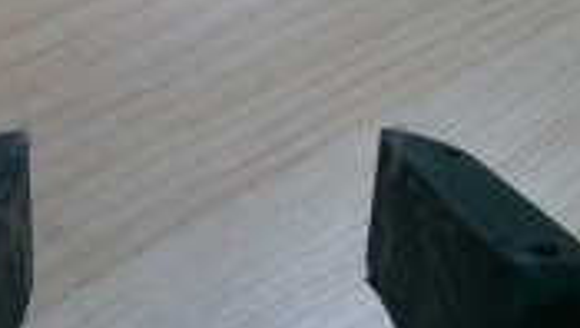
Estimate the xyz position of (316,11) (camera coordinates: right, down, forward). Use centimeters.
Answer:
(0.6, -4.2, 20.5)

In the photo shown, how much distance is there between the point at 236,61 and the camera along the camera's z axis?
0.192 metres

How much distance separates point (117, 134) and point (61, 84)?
0.022 metres

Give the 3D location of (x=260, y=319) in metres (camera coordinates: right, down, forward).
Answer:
(-0.007, 0.032, 0.153)

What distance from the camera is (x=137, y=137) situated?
0.174m

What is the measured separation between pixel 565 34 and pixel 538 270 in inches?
5.94

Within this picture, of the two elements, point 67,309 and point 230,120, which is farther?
point 230,120

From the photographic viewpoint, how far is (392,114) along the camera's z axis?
0.188 m

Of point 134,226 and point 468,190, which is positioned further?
point 134,226

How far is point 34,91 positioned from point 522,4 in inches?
5.35

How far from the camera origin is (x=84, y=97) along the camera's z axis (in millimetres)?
178

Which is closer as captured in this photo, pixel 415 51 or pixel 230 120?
pixel 230 120

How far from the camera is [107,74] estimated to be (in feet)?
0.602

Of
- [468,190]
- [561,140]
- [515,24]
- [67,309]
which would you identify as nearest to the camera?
[468,190]

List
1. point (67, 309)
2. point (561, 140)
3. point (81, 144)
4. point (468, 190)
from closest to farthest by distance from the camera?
1. point (468, 190)
2. point (67, 309)
3. point (81, 144)
4. point (561, 140)

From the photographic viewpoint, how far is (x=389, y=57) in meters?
0.199

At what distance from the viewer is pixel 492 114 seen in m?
0.192

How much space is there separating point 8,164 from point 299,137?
0.099 metres

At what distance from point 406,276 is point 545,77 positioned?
0.390ft

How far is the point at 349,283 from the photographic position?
0.161 meters

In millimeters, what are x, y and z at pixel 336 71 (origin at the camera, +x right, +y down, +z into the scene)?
(11, -24, 194)

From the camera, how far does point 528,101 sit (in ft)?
0.645

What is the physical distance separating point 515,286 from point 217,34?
13.5 centimetres
